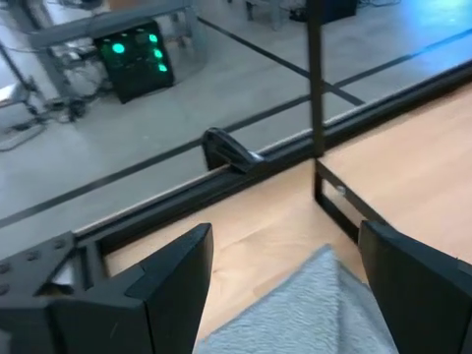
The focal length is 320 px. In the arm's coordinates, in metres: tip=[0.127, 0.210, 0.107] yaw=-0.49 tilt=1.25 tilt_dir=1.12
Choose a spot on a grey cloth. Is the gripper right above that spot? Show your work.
Grey cloth: pixel (316, 318)
Spot straight below the gripper: (292, 332)
Gap right in the image ≈ 0.014 m
Gap up in the image ≈ 0.016 m
Image right, in the arm's axes = (cos(yaw), sin(yaw)) = (cos(-0.49), sin(-0.49)) = (0.882, -0.471)
Image up, in the arm's axes = (-sin(yaw), cos(yaw)) = (0.471, 0.882)
Move = gap right × image right + gap up × image up = 0.014 × (0.882, -0.471) + 0.016 × (0.471, 0.882) = (0.020, 0.008) m
New position = tip + move = (0.127, 0.210) + (0.020, 0.008) = (0.147, 0.218) m
Distance to move = √(0.020² + 0.008²) = 0.022 m
Lined up (within 0.02 m)? 0.022 ≥ 0.02, so no
